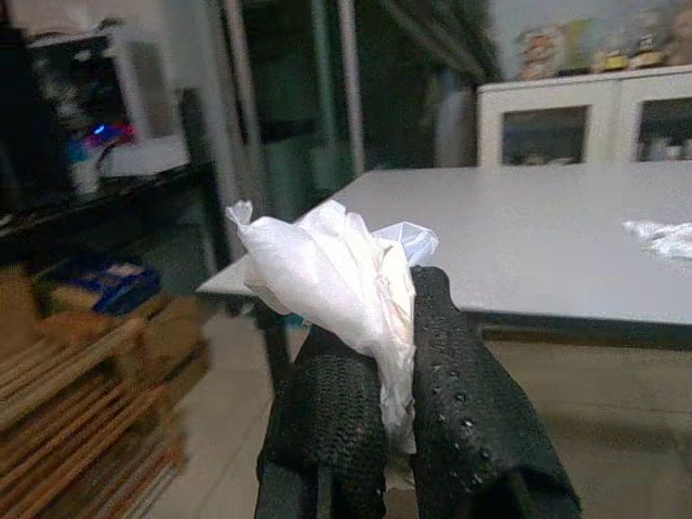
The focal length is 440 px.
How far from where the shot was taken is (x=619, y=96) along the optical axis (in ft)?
3.653

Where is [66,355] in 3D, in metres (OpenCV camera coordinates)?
(-0.603, 0.203, 0.921)

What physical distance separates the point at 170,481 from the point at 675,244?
3.746 ft

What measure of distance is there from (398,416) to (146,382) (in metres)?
1.155

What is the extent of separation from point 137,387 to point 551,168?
1097 mm

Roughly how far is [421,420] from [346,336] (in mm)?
16

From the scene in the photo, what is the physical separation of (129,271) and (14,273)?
0.848ft

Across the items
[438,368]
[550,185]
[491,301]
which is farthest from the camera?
[550,185]

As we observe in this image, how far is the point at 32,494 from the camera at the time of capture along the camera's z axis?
0.813m

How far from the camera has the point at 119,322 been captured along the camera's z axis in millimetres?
1006

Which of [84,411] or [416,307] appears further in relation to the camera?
[84,411]

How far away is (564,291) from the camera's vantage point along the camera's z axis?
44.1 centimetres

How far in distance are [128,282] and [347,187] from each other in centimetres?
65.2

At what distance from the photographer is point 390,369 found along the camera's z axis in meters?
0.066

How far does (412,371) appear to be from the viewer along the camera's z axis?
66 mm

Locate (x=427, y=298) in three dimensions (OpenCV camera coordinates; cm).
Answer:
(1.3, 0.7, 7.5)

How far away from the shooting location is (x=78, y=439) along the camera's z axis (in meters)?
0.915

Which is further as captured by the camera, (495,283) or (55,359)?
(55,359)

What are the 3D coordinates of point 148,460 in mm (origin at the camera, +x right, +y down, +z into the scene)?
(-505, 499, 1084)

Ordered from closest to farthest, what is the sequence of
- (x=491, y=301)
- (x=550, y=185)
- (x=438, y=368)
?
(x=438, y=368) → (x=491, y=301) → (x=550, y=185)

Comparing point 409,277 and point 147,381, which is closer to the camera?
point 409,277

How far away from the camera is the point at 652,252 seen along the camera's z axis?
515 millimetres

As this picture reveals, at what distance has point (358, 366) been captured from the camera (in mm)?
66
